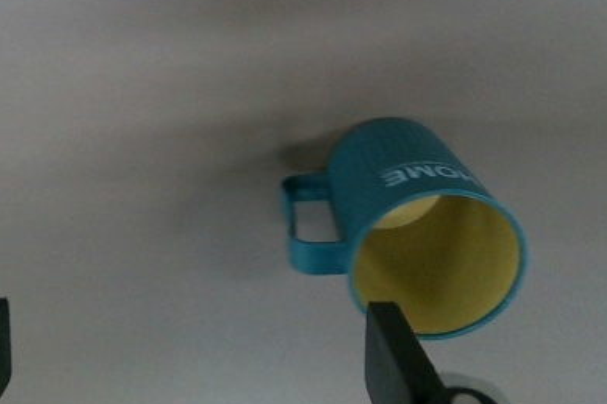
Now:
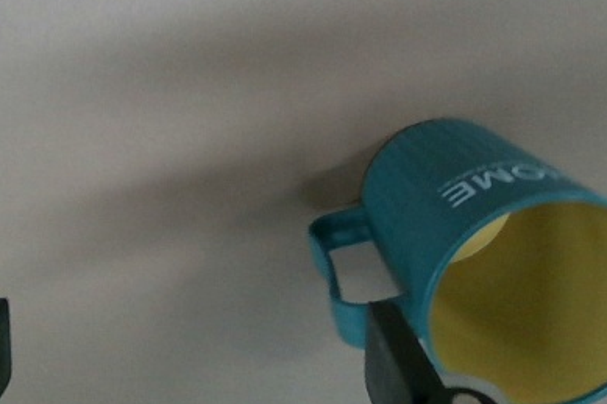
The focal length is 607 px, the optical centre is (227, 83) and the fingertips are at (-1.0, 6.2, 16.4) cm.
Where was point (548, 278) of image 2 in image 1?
[450, 251]
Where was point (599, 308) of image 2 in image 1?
[478, 276]
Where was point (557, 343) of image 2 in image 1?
[444, 294]
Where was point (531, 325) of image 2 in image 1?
[429, 278]
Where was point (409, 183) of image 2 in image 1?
[362, 163]
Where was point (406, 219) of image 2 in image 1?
[354, 189]
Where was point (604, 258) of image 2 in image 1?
[489, 242]
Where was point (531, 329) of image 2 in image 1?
[428, 281]
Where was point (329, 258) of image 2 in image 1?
[293, 207]
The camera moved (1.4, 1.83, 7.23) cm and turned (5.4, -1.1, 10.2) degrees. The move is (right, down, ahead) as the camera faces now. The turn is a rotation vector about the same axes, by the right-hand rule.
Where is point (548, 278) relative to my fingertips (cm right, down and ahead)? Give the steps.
In image 1: (450, 251)
Lens distortion: small
Without the rotation = (450, 251) rotated by (-5.4, 1.1, -10.2) degrees = (502, 270)
Shift in x = 502 - 548 = -46 px
Pixels from centre = 502 - 227 = 275 px
Depth = (focal length * move right - pixels from centre * move ahead) / shift = (607 * 1.4 - 275 * 7.23) / (-46) = (849.8 - 1988.25) / (-46) = -1138.45 / (-46) = 24.7 cm
Right of the camera: about 13.1 cm
Down from the camera: about 8.1 cm
From the fingertips = (right, down, depth) - fingertips = (13.1, 8.1, 24.7) - (-1.0, 6.2, 16.4) = (14.1, 1.9, 8.3) cm
Between the fingers? no
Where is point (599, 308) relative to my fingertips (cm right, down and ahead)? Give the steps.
In image 1: (478, 276)
Lens distortion: small
Without the rotation = (478, 276) rotated by (-5.4, 1.1, -10.2) degrees = (537, 291)
Shift in x = 537 - 599 = -62 px
Pixels from centre = 537 - 227 = 310 px
Depth = (focal length * move right - pixels from centre * move ahead) / shift = (607 * 1.4 - 310 * 7.23) / (-62) = (849.8 - 2241.3) / (-62) = -1391.5 / (-62) = 22.4 cm
Right of the camera: about 13.9 cm
Down from the camera: about 8.4 cm
From the fingertips = (right, down, depth) - fingertips = (13.9, 8.4, 22.4) - (-1.0, 6.2, 16.4) = (14.9, 2.2, 6.0) cm
Between the fingers? no
